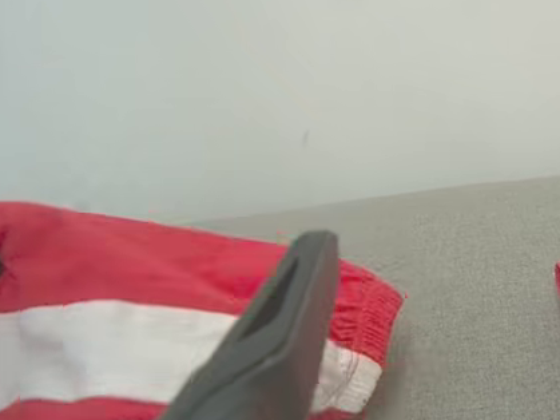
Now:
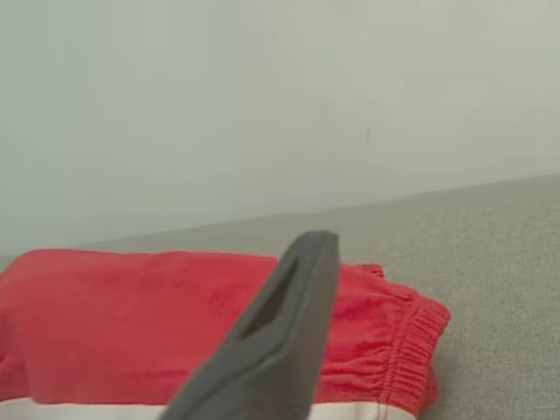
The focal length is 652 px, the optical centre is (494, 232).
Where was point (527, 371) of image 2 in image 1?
[455, 373]
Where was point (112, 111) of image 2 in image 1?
[40, 108]
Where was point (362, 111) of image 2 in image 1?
[301, 115]
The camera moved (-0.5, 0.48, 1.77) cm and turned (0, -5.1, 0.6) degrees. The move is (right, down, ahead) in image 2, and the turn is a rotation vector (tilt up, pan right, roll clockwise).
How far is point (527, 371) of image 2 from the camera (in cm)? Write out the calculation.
Same point in image 1: (455, 373)
Lens distortion: small
With the camera's turn undone = (455, 373) rotated by (0, 5.1, -0.6) degrees = (515, 373)
Disparity in x = 515 - 527 = -12 px
Pixels from centre = 515 - 494 = 21 px
Depth = (focal length * move right - pixels from centre * move ahead) / disparity = (652 * (-0.5) - 21 * 1.77) / (-12) = (-326 - 37.17) / (-12) = -363.17 / (-12) = 30.3 cm
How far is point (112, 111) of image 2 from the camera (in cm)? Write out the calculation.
Same point in image 1: (40, 108)
Lens distortion: too large to triangulate
Estimated depth ≈ 65.5 cm
